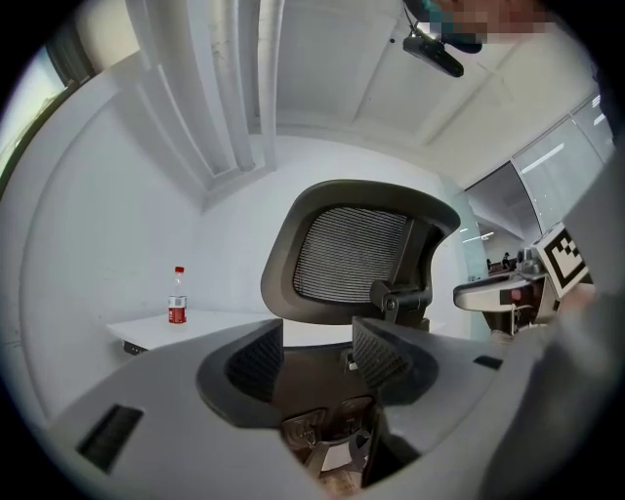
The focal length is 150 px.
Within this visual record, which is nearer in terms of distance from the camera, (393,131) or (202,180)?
(202,180)

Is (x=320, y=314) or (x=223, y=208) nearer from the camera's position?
(x=320, y=314)

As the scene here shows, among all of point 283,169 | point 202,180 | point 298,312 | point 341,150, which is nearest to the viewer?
point 298,312

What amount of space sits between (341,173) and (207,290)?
138.7cm

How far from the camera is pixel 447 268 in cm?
121.2

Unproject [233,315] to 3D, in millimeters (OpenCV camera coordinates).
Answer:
(-440, 368, 699)

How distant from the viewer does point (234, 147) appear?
0.873m

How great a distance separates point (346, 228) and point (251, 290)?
2.771 feet

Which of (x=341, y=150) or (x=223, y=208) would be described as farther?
(x=341, y=150)

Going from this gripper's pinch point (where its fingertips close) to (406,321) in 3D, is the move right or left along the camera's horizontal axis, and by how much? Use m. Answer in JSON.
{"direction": "right", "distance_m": 0.105}

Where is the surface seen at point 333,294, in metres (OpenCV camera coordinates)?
(0.025, 0.062, 0.190)

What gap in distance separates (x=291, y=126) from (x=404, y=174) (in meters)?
1.424

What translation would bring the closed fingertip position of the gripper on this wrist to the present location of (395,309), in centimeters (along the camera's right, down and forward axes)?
(8.5, 1.6, 3.9)

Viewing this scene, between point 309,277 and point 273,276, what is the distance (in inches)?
1.77

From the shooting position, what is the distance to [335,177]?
120.5 cm

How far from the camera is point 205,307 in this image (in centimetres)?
75.6

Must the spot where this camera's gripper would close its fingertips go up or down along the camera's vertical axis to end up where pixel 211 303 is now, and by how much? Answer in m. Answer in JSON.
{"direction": "down", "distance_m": 0.288}

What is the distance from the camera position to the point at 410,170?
1.471 meters

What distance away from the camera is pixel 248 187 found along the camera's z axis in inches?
41.01

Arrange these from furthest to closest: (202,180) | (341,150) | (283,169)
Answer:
(341,150)
(283,169)
(202,180)

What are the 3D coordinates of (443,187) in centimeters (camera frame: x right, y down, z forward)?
(175.9, -82.6, 154.4)

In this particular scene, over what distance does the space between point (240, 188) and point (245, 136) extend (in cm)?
39.1

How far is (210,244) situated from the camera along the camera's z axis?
2.861ft

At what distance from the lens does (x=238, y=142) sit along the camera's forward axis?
2.741 feet

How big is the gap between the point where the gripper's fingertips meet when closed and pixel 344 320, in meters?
0.090

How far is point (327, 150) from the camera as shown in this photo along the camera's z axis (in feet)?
4.268

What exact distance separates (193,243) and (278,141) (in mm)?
1206
